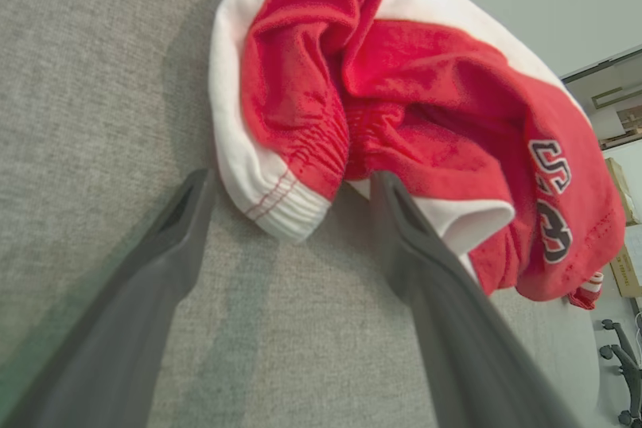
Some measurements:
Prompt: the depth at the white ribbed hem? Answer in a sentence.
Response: By my estimate, the white ribbed hem is 10.0 cm from the camera.

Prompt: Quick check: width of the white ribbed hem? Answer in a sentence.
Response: The breadth of the white ribbed hem is about 1.5 cm.

